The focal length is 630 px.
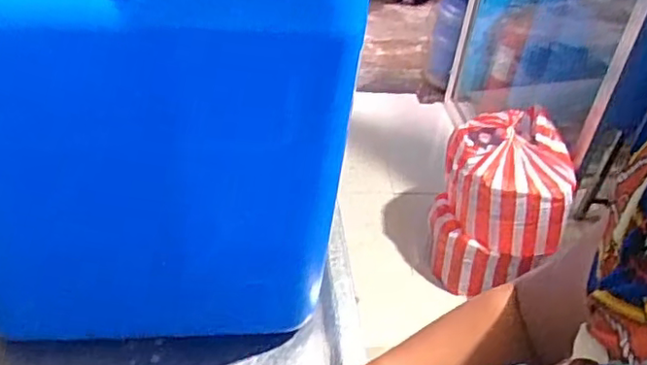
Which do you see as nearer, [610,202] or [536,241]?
[536,241]

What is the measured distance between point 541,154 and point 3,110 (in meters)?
1.44

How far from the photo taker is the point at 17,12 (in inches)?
14.86

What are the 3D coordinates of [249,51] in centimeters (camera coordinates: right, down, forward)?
(-4.9, -8.7, 41.9)

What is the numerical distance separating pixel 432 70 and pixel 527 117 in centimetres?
104.5

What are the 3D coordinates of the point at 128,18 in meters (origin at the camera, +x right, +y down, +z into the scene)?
(-0.120, -0.101, 0.387)

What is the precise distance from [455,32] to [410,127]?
52.8 cm

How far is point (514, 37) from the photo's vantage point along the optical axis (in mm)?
2786

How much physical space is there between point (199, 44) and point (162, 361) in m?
0.34

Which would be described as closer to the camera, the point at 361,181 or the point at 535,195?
the point at 535,195

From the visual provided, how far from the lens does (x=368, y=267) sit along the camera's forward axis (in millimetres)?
1814

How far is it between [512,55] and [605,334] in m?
2.45

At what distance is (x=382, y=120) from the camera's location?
8.115ft

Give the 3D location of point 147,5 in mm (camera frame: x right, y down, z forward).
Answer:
(-110, -111, 393)

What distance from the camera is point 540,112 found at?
1683 millimetres

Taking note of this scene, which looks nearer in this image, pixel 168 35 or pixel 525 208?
pixel 168 35

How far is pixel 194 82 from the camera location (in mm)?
440

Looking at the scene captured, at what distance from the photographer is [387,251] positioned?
6.137 feet

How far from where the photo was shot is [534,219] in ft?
5.23

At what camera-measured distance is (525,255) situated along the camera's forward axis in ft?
5.56

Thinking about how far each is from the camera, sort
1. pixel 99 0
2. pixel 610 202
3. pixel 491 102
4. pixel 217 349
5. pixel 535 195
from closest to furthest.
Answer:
1. pixel 99 0
2. pixel 217 349
3. pixel 535 195
4. pixel 610 202
5. pixel 491 102

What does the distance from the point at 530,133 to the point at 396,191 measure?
23.04 inches

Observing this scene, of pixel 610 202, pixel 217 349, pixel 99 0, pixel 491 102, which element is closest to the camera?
pixel 99 0
